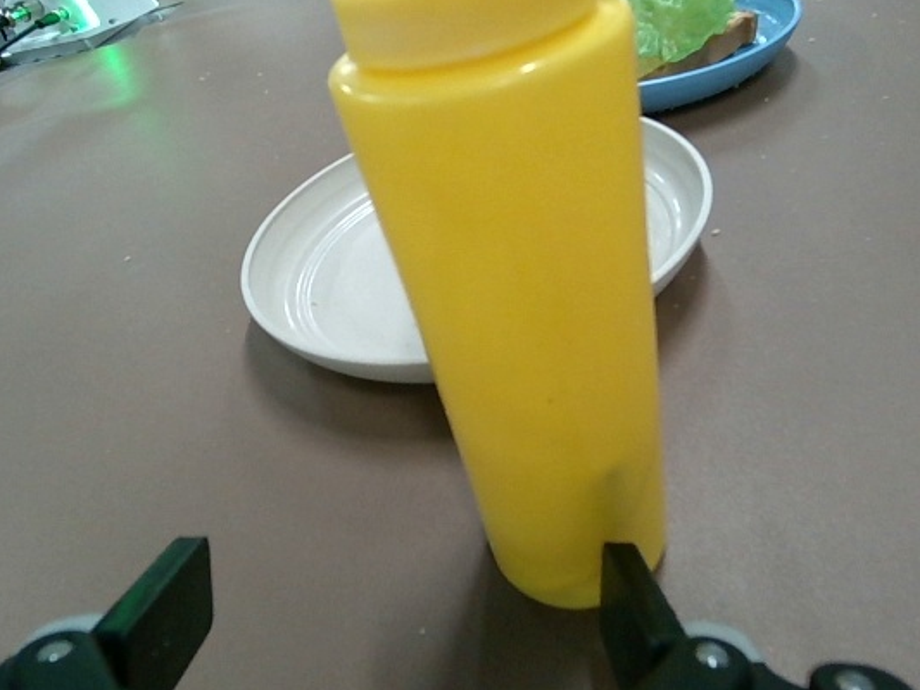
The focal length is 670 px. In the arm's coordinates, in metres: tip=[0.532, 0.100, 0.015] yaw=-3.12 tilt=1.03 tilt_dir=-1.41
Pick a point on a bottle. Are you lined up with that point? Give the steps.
Bottle: at (484, 76)
Spot straight below the gripper: (436, 603)
Offset right in the picture ~ 0.041 m
Offset up in the picture ~ -0.005 m (measured parallel to the ground, though from here the point appears above the landing spot)
Picture right, in the arm's axes = (cos(yaw), sin(yaw)) = (cos(-3.12), sin(-3.12)) = (-1.000, -0.022)
Picture up, in the arm's axes = (-sin(yaw), cos(yaw)) = (0.022, -1.000)
Move = offset right * picture right + offset up * picture up = 0.041 * (-1.000, -0.022) + (-0.005) * (0.022, -1.000) = (-0.041, 0.004) m
Goal = tip + move = (0.532, 0.100) + (-0.041, 0.004) = (0.491, 0.104) m
Distance to move = sqrt((-0.041)**2 + 0.004**2) = 0.041 m
Lined up (within 0.02 m)? 0.041 >= 0.02, so no
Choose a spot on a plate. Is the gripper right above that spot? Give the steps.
Plate: at (323, 292)
Spot straight below the gripper: (436, 603)
Offset right in the picture ~ -0.050 m
Offset up in the picture ~ 0.143 m
Picture right, in the arm's axes = (cos(yaw), sin(yaw)) = (cos(-3.12), sin(-3.12)) = (-1.000, -0.022)
Picture up, in the arm's axes = (-sin(yaw), cos(yaw)) = (0.022, -1.000)
Move = offset right * picture right + offset up * picture up = -0.050 * (-1.000, -0.022) + 0.143 * (0.022, -1.000) = (0.053, -0.142) m
Goal = tip + move = (0.532, 0.100) + (0.053, -0.142) = (0.585, -0.042) m
Distance to move = sqrt(0.053**2 + (-0.142)**2) = 0.152 m
Lined up (within 0.02 m)? 0.152 >= 0.02, so no
